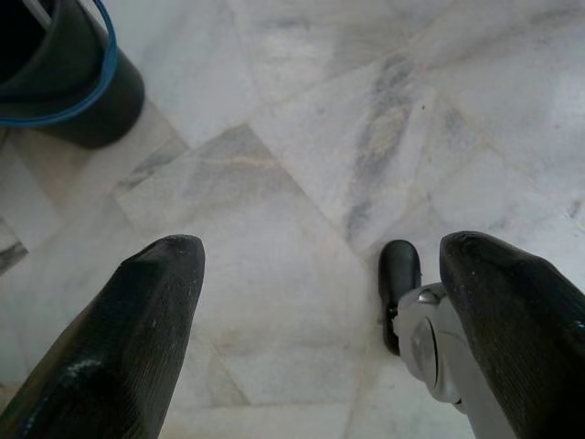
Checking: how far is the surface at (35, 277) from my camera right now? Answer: Approx. 821 mm
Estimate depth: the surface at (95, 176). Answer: Approx. 823 mm
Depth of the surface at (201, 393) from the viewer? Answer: Approx. 695 mm
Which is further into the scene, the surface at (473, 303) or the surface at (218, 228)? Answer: The surface at (218, 228)
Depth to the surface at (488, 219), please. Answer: Approx. 655 mm
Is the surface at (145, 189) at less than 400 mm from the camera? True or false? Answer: False
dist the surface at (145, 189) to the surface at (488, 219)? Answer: Approx. 676 mm
